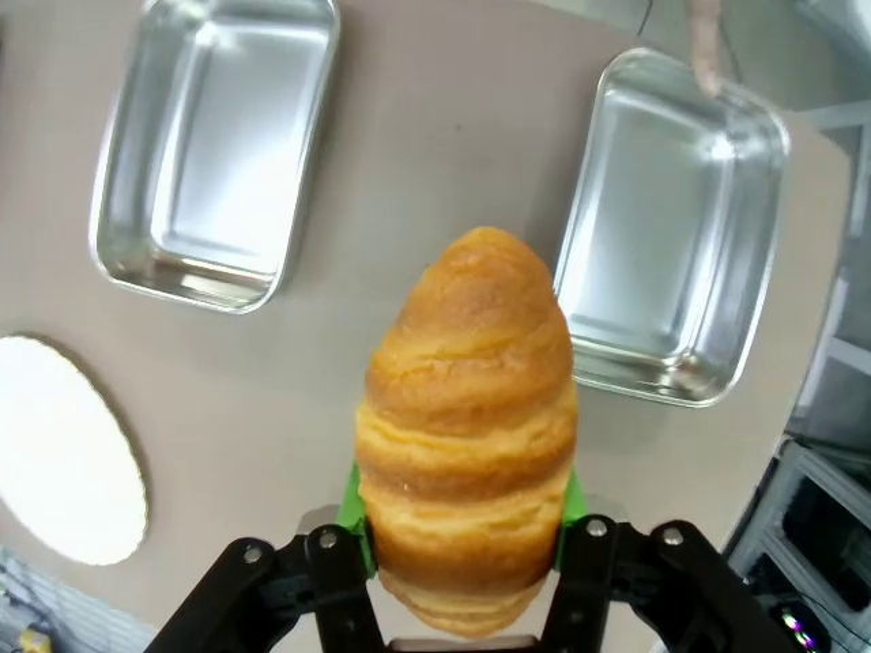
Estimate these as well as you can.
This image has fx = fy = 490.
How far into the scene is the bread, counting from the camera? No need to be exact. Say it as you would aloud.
four inches
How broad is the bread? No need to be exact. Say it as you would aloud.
two inches
